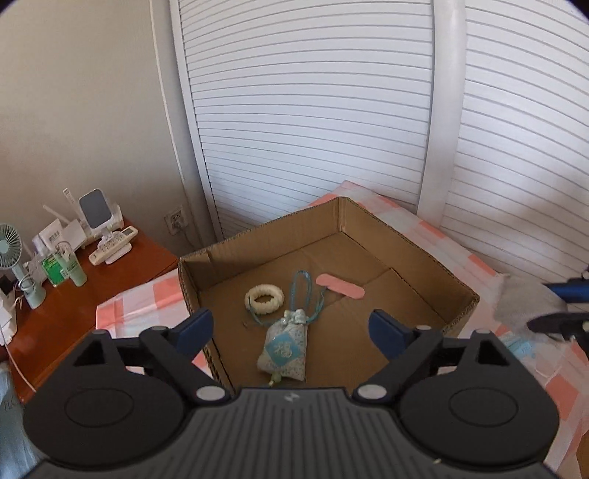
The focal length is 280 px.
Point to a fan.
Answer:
(11, 243)

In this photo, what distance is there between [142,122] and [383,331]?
884 mm

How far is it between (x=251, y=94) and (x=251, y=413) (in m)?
0.698

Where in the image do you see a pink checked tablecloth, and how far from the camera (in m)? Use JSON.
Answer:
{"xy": [475, 262], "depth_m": 0.361}

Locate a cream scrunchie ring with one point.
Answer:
(264, 299)

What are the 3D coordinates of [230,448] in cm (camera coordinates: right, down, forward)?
(-1.2, 3.9, 4.2)

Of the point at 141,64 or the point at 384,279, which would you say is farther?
the point at 141,64

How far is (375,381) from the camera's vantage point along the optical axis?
0.207ft

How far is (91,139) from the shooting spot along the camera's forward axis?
0.593 metres

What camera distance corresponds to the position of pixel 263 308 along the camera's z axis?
1.023 ft

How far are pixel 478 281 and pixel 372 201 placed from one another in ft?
0.831

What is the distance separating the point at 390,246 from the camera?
0.340m

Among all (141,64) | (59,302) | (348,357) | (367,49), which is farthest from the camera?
(141,64)

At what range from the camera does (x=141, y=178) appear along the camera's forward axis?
78.3 centimetres

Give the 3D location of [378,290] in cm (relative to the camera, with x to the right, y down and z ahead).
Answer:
(11.0, 5.3, 33.0)

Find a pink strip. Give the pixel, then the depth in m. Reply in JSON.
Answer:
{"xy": [341, 285], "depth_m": 0.341}

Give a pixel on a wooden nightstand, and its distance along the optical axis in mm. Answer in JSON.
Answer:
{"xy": [122, 265], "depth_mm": 513}

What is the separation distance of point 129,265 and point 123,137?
43.9cm

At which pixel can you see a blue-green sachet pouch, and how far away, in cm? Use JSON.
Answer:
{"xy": [285, 350], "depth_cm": 25.4}

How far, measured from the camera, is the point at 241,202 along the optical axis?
89.0 cm

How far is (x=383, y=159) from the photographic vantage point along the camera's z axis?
1.660ft

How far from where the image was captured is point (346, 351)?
0.269 m

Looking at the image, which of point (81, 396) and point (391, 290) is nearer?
point (81, 396)
